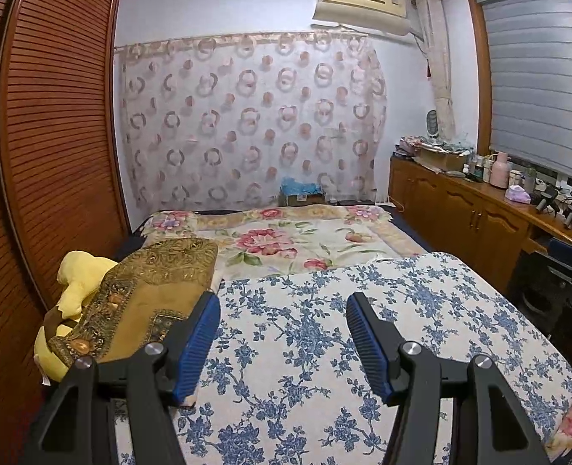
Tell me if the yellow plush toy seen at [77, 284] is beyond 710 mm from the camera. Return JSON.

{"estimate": false}

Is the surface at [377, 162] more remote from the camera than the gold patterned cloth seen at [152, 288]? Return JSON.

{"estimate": true}

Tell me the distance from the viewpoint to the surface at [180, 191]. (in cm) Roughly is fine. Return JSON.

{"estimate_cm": 205}

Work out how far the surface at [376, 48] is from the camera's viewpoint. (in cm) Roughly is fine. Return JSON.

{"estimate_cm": 176}

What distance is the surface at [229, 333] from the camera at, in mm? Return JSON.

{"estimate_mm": 347}

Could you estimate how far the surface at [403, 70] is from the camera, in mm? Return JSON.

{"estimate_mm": 1864}

